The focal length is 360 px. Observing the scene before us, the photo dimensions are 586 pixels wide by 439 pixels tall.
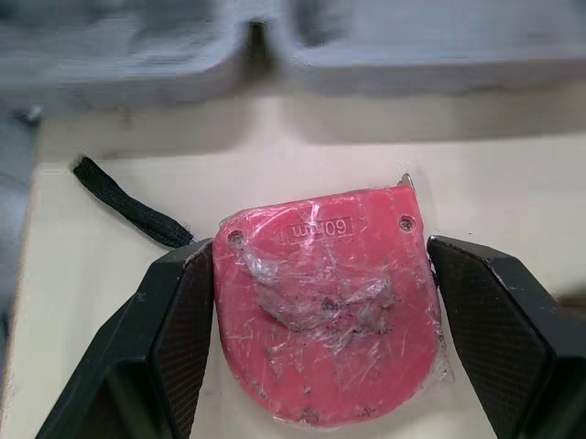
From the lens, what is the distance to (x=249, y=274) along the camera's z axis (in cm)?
8.9

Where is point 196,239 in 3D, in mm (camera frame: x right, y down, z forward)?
(-29, 6, 106)

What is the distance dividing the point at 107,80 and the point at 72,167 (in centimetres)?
3.1

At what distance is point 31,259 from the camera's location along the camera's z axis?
0.10 m

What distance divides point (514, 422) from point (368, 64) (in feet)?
0.30

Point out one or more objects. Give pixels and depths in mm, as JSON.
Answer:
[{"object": "red tape measure", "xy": [330, 312], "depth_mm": 87}]

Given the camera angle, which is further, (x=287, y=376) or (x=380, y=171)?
(x=380, y=171)

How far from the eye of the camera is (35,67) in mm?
98

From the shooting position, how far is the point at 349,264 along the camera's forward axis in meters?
0.09

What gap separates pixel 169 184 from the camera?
0.11m

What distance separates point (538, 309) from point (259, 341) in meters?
0.06

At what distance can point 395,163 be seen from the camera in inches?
4.45

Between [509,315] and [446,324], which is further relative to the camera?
[446,324]

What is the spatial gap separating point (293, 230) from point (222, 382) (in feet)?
0.15

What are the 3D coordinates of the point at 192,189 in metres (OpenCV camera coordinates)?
(-0.031, -0.009, 0.109)

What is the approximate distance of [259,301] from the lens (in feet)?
0.29

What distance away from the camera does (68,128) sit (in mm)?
112

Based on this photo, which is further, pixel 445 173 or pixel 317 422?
pixel 445 173
